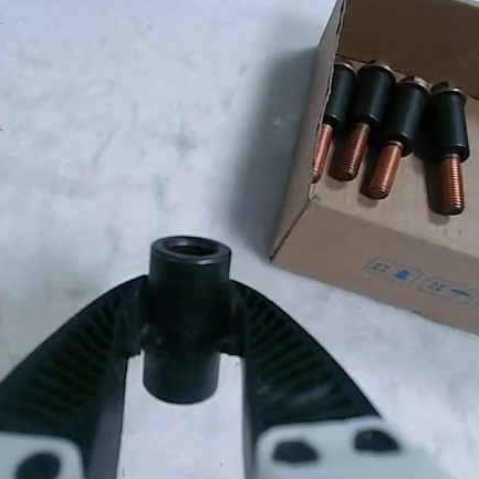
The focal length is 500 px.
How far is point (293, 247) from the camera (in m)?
0.195
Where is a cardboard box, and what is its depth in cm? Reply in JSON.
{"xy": [423, 274], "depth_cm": 18.5}
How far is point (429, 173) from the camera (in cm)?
24.6
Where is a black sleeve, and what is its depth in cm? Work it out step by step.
Position in the image: (183, 335)
Endpoints: (191, 237), (191, 403)
Apparent span = 403 − 237 = 166 px
Actual span ≈ 4.3 cm
Depth = focal length × actual span / apparent span = 500 × 4.3 / 166 = 13.0 cm
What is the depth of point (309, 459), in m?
0.074
